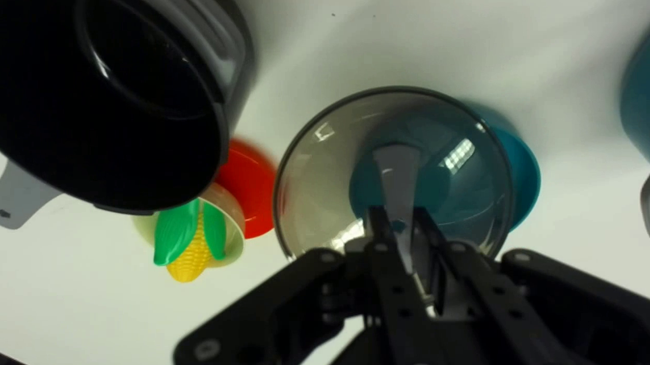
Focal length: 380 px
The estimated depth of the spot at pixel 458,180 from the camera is 181 millimetres.
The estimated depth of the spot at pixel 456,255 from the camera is 122 millimetres.
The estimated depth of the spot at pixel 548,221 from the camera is 280 millimetres.
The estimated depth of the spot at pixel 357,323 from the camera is 390 millimetres.
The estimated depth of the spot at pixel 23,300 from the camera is 439 millimetres.
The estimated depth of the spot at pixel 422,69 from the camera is 219 millimetres.
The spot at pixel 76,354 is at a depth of 513 millimetres.
